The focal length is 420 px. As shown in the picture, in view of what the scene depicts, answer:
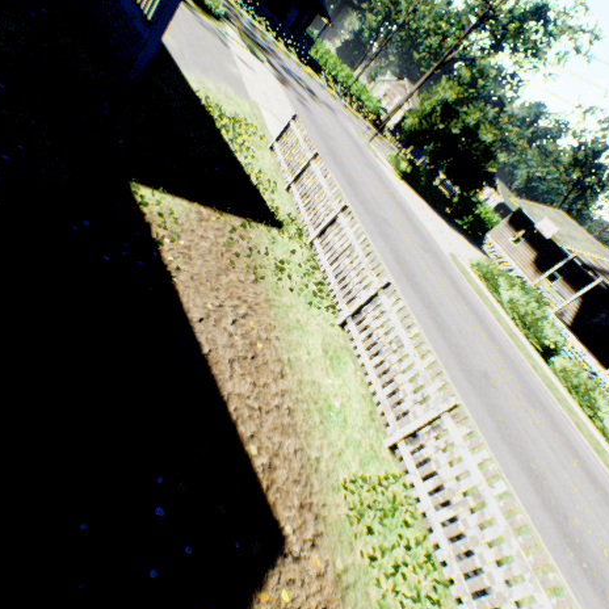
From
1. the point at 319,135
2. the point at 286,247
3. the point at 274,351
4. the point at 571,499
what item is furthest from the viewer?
the point at 319,135

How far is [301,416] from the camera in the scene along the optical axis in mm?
5524

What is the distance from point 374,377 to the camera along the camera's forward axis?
7.08 meters

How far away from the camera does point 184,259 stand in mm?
6050

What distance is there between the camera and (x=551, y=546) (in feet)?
26.7

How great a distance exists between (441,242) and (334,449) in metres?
21.1

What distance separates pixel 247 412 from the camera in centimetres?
488

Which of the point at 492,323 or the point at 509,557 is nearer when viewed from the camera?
the point at 509,557

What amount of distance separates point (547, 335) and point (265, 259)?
693 inches

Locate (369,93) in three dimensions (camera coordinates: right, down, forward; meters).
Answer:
(7.63, -25.21, 50.85)

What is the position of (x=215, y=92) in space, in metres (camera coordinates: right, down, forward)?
(-2.88, -6.82, 13.36)

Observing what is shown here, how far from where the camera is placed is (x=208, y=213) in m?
7.51

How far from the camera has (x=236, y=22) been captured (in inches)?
1156

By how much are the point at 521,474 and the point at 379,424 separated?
482 centimetres

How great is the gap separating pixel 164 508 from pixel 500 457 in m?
8.10

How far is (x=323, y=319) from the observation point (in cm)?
785

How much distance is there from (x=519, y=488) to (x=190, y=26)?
20192 mm

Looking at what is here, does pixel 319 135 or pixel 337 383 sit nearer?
pixel 337 383

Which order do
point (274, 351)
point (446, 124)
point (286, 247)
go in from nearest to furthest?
point (274, 351) < point (286, 247) < point (446, 124)

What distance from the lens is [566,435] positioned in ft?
47.6

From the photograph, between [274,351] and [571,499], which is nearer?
[274,351]

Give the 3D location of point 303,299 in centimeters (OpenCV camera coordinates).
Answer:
(-3, -9, 784)

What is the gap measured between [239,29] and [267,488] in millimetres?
30529
